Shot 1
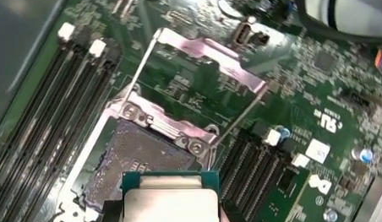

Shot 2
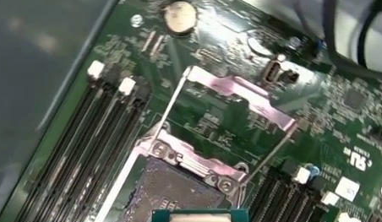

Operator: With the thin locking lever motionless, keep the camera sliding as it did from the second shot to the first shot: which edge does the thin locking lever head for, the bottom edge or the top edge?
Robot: the top edge
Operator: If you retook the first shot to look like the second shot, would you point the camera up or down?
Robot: up
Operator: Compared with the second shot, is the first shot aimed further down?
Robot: yes
